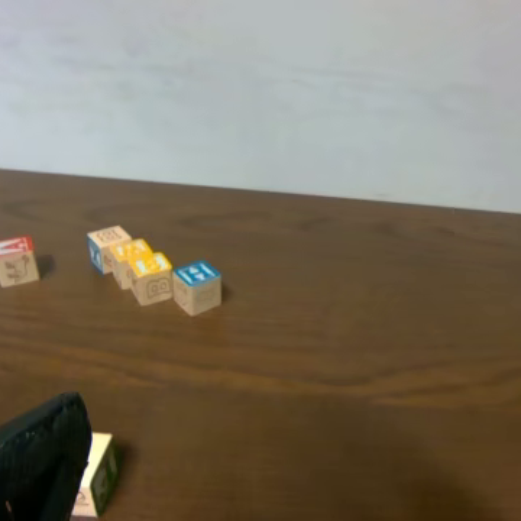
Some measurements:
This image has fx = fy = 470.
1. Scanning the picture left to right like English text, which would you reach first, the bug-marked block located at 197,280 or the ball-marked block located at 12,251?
the ball-marked block
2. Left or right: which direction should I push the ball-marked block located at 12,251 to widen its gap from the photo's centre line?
left
